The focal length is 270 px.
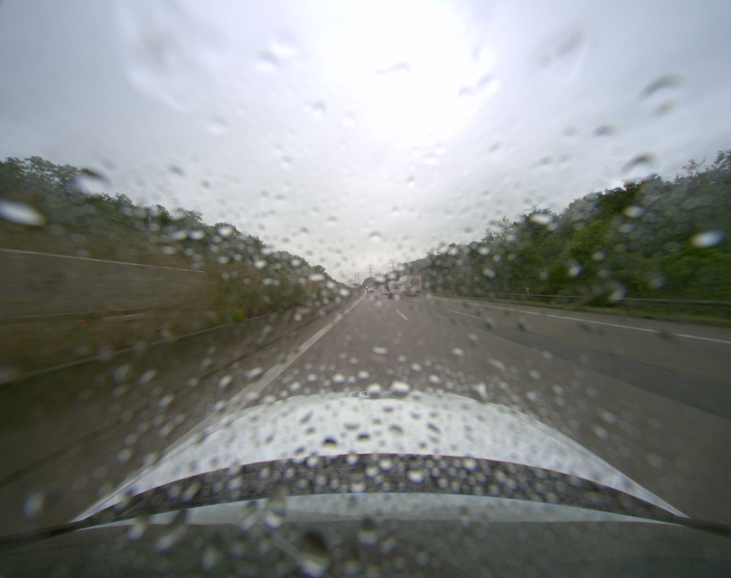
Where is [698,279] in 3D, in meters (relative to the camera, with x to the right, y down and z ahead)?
(16.19, -0.37, 13.48)

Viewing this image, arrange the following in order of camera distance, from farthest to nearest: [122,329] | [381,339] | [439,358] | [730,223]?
1. [730,223]
2. [381,339]
3. [439,358]
4. [122,329]

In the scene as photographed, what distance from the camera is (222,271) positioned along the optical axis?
732 centimetres

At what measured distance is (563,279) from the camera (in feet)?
83.3

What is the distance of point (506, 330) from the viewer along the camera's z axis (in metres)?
9.70

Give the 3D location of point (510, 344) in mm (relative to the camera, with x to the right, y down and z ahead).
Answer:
(3750, 1500, 7337)

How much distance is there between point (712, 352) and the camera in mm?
5942

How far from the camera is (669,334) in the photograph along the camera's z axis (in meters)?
8.11

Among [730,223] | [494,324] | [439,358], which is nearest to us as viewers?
[439,358]

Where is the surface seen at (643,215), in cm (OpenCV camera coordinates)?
(4473, -1166, 4478)

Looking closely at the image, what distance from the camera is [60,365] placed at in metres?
2.91

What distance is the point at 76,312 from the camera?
3181 millimetres

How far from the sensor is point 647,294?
15418mm

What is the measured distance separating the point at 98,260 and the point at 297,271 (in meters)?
9.96

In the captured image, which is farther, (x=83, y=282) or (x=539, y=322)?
(x=539, y=322)

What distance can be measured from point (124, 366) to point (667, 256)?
81.3 ft

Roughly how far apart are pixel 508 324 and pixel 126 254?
11927 mm

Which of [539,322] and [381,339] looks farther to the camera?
[539,322]

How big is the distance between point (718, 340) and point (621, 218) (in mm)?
40949

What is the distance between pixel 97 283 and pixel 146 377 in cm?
141

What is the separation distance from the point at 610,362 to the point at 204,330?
26.1 ft

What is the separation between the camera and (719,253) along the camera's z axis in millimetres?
13208

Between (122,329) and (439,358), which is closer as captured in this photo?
(122,329)
